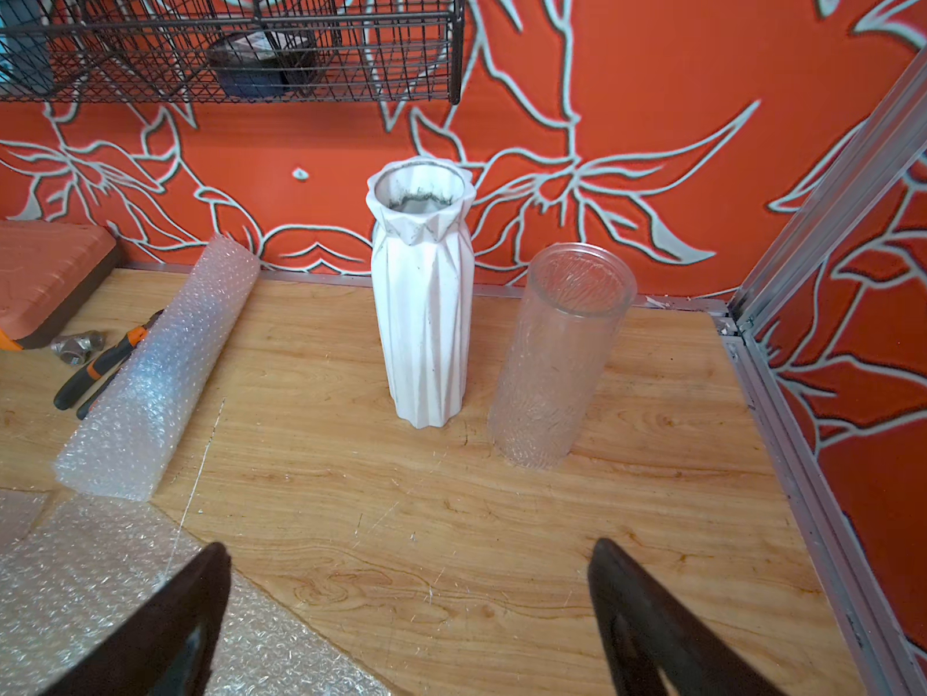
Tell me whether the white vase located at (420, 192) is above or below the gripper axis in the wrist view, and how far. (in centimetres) 5.0 cm up.
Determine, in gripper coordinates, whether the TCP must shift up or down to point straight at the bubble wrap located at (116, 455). Down.
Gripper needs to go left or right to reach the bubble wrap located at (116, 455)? Left.
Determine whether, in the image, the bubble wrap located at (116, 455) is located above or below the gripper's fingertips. Above.
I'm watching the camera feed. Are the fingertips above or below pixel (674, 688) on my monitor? Above.
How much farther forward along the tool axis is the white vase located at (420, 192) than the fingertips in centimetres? Approx. 23.8 cm.
